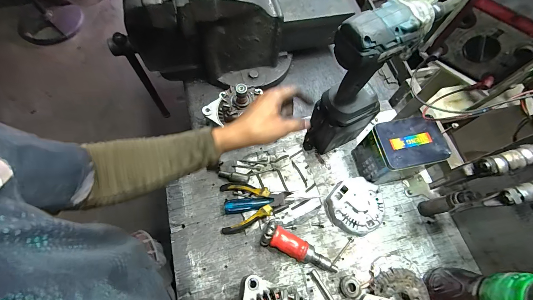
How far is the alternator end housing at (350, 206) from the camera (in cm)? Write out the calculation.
Opposite edges: (324, 205), (384, 205)
Physical size parallel to the image plane ≈ 12.5 cm
Size in pixels = 384 − 324 = 60 px
Focal length ≈ 250 px
Distance from the camera = focal length × physical size ÷ size in pixels = 250 × 12.5 ÷ 60 = 52.1 cm
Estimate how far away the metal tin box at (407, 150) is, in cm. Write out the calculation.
Opposite edges: (355, 164), (441, 131)
Physical size parallel to the image plane ≈ 19.2 cm
Size in pixels = √((441 − 355)² + (164 − 131)²) = 92 px
Distance from the camera = focal length × physical size ÷ size in pixels = 250 × 19.2 ÷ 92 = 52.2 cm
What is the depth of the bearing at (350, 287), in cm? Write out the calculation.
Opposite edges: (350, 275), (350, 298)
Physical size parallel to the image plane ≈ 4.3 cm
Size in pixels = 298 − 275 = 23 px
Distance from the camera = focal length × physical size ÷ size in pixels = 250 × 4.3 ÷ 23 = 46.7 cm
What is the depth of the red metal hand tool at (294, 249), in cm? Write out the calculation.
Opposite edges: (261, 236), (338, 269)
Physical size parallel to the image plane ≈ 15.9 cm
Size in pixels = √((338 − 261)² + (269 − 236)²) = 84 px
Distance from the camera = focal length × physical size ÷ size in pixels = 250 × 15.9 ÷ 84 = 47.3 cm
